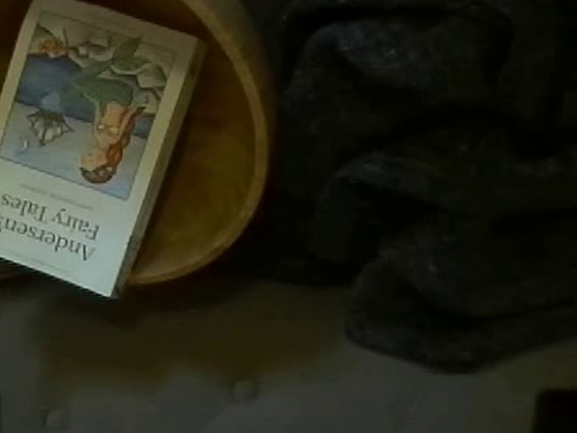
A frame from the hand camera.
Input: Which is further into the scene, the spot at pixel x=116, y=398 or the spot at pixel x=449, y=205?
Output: spot at pixel x=116, y=398
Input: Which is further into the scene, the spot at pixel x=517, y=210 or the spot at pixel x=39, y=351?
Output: spot at pixel x=39, y=351
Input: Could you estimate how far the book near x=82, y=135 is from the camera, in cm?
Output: 70.2
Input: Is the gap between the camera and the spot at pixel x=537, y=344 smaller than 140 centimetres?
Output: yes
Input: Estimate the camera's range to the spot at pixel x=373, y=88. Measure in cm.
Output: 66.0
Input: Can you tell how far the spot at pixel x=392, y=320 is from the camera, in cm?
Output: 74.5
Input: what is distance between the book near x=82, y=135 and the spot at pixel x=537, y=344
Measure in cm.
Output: 35.3
